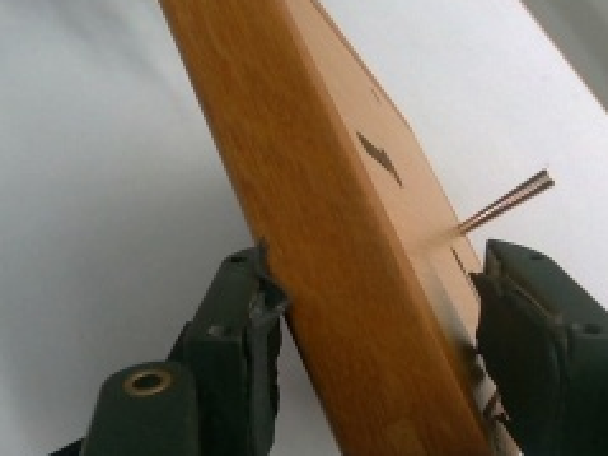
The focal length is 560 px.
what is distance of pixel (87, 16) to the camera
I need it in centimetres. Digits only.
23.2

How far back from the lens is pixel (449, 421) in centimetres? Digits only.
7.5

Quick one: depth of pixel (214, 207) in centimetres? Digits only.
21.4

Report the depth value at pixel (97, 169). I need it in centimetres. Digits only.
19.9

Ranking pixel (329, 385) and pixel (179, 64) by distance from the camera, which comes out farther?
pixel (179, 64)

